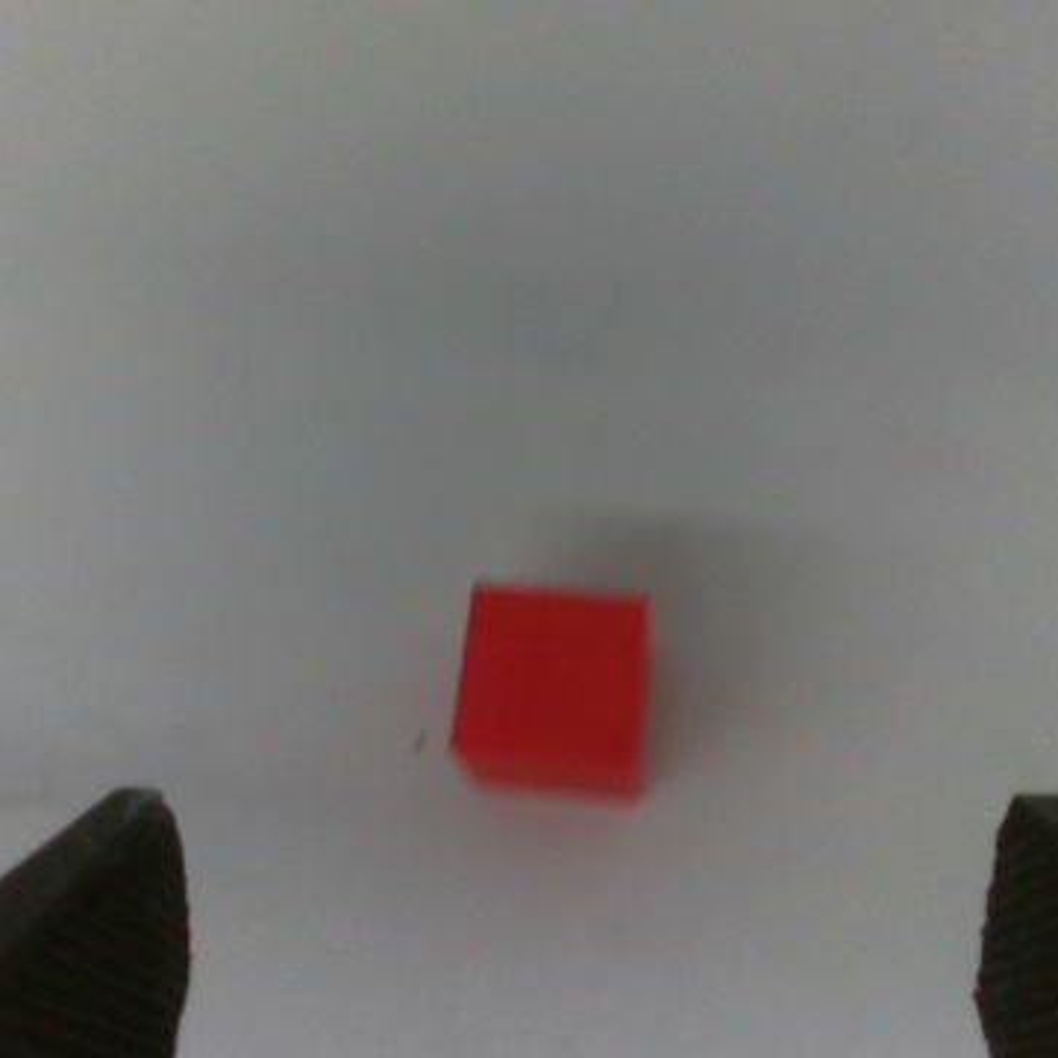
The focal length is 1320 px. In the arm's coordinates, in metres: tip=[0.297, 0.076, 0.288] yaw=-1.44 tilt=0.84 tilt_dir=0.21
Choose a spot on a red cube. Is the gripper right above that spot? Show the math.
Red cube: at (551, 700)
Going straight down, the gripper lands: below the image
Offset right in the image ~ -0.016 m
Offset up in the image ~ 0.102 m
Image right, in the arm's axes = (cos(yaw), sin(yaw)) = (cos(-1.44), sin(-1.44)) = (0.130, -0.991)
Image up, in the arm's axes = (-sin(yaw), cos(yaw)) = (0.991, 0.130)
Move = offset right * image right + offset up * image up = -0.016 * (0.130, -0.991) + 0.102 * (0.991, 0.130) = (0.099, 0.029) m
New position = tip + move = (0.297, 0.076) + (0.099, 0.029) = (0.396, 0.105) m
Distance to move = sqrt(0.099**2 + 0.029**2) = 0.103 m
Lined up (within 0.02 m)? 0.103 >= 0.02, so no
